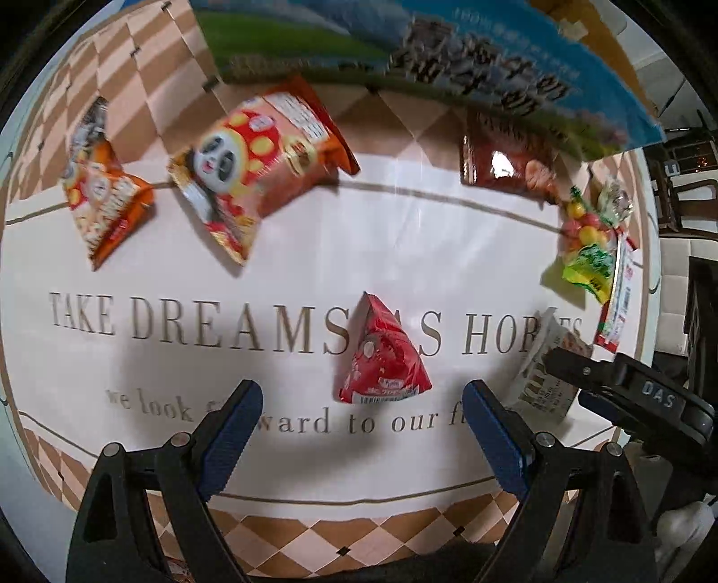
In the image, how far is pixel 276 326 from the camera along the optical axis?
0.162 m

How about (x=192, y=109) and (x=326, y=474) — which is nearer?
(x=192, y=109)

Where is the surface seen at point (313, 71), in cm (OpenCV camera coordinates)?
(-3.3, -15.6, 13.2)

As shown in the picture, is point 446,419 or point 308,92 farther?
point 446,419

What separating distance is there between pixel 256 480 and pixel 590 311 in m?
0.339

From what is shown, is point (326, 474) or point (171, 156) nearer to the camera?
point (171, 156)

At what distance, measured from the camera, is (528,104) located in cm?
13.6

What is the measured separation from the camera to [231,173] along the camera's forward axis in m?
0.132

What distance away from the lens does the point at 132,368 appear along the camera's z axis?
0.144 meters

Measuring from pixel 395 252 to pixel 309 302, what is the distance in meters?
0.062

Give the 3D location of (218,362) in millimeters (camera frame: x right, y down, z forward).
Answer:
(-92, 38, 157)

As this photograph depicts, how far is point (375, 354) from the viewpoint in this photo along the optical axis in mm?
151

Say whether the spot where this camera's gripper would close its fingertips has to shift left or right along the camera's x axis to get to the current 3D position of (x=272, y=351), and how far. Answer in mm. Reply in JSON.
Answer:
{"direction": "left", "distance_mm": 55}

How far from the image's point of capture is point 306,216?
0.523 ft

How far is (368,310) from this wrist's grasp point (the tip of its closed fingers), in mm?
50

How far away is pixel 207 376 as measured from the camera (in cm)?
15.6

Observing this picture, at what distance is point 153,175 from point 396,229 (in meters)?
0.171

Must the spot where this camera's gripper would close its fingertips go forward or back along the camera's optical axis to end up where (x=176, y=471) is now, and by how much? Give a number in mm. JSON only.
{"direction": "back", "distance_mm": 80}

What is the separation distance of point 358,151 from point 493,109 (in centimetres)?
12.1

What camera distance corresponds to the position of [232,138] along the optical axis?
0.421ft

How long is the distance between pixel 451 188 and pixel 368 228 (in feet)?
0.222

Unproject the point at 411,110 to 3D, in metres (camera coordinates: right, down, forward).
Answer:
(0.035, -0.138, 0.160)

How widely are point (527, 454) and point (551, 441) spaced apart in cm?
1.1

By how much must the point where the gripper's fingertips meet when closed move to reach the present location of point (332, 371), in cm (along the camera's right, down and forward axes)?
(-1.8, 0.8, 4.0)

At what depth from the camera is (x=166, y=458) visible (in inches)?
2.16
